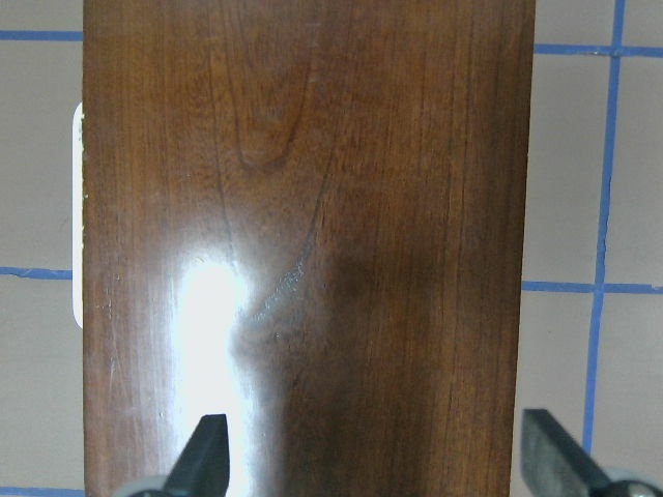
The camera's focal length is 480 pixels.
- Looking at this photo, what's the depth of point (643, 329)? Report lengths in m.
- about 0.498 m
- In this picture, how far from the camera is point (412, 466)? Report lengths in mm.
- about 289 mm
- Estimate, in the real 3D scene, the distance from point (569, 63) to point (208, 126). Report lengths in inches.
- about 15.3 in
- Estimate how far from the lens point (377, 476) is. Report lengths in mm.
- about 290 mm
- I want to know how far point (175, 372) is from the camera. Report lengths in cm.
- about 28.6 cm
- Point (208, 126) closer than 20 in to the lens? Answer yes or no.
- yes
